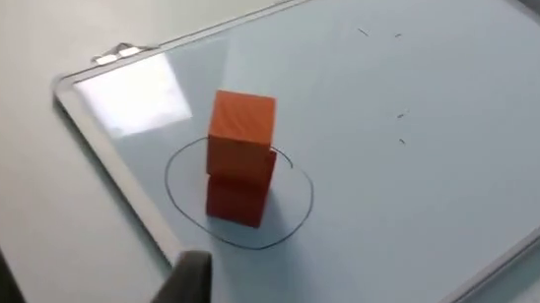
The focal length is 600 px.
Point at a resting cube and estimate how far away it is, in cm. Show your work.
Pixel: (242, 117)
Endpoints: (234, 179), (246, 95)
Size in pixels = √((246 - 234)² + (179 - 95)²) = 85 px
Actual size ≈ 6.8 cm
Depth = focal length × actual size / size in pixels = 600 × 6.8 / 85 = 48.0 cm
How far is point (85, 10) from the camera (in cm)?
69.4
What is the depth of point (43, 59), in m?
0.63
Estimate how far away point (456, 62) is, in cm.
70.3
